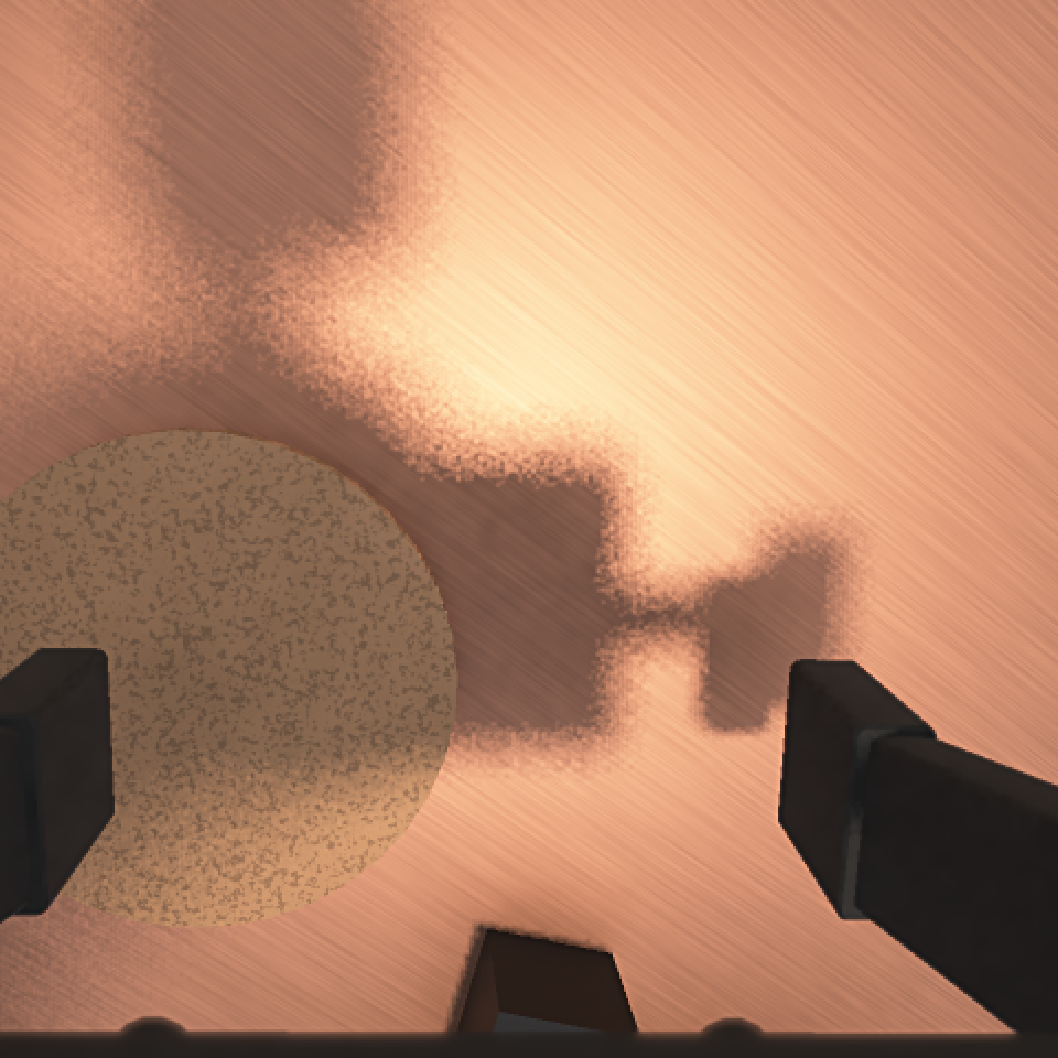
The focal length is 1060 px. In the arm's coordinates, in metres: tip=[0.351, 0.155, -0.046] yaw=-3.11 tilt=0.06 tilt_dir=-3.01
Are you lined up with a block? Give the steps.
Block: pixel (545, 988)
Going straight down, the gripper lands at: (444, 685)
Error right in the picture ≈ 0.017 m
Error up in the picture ≈ -0.050 m
Picture right, in the arm's axes = (cos(yaw), sin(yaw)) = (cos(-3.11), sin(-3.11)) = (-1.000, -0.032)
Picture up, in the arm's axes = (-sin(yaw), cos(yaw)) = (0.032, -1.000)
Move = error right × picture right + error up × picture up = 0.017 × (-1.000, -0.032) + (-0.050) × (0.032, -1.000) = (-0.019, 0.049) m
New position = tip + move = (0.351, 0.155) + (-0.019, 0.049) = (0.332, 0.204) m
Distance to move = √((-0.019)² + 0.049²) = 0.053 m
Lined up (within 0.02 m)? 0.053 ≥ 0.02, so no
